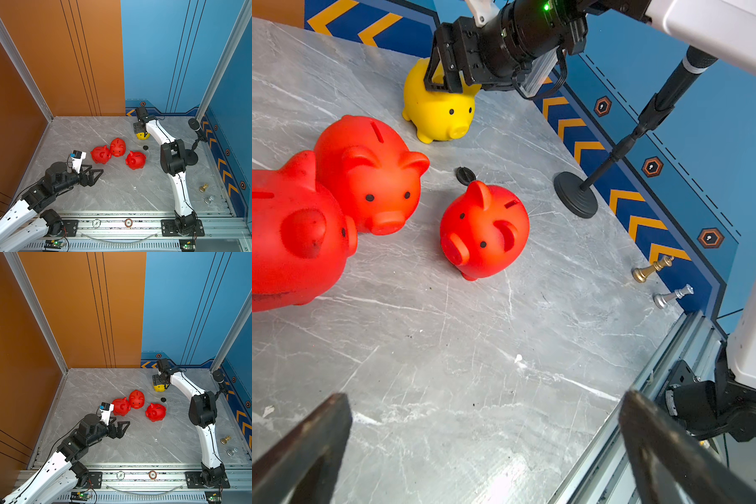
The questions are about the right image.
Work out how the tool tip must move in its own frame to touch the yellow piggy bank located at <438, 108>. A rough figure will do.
Left by 7 cm, up by 7 cm, forward by 39 cm
